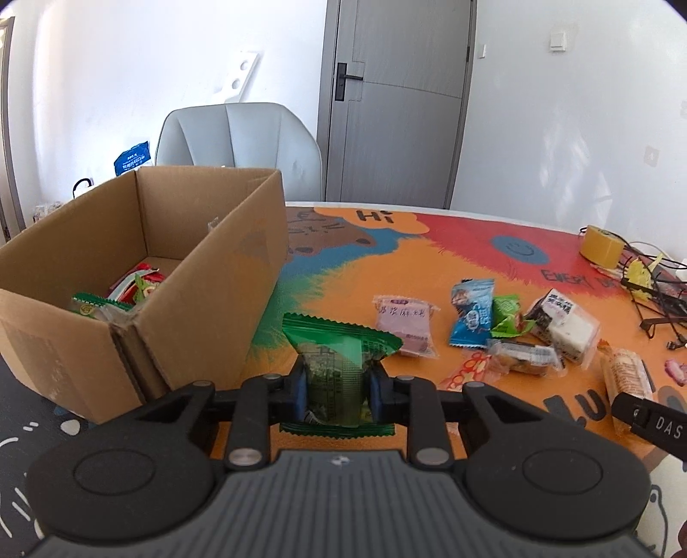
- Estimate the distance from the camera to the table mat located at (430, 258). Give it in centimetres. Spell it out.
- thirty-five centimetres
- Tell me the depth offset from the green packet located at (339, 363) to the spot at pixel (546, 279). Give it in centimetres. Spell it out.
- twenty-one centimetres
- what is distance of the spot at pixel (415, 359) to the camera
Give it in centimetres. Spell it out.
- twenty-two centimetres
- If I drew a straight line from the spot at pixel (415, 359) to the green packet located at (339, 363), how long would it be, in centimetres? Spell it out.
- eleven centimetres
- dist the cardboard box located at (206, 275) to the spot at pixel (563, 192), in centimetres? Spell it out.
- one hundred twenty centimetres
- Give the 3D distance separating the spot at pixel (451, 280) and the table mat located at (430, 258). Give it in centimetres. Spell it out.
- five centimetres
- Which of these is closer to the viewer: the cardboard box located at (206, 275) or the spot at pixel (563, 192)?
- the cardboard box located at (206, 275)
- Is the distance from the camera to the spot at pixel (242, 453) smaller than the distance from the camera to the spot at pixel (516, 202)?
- yes
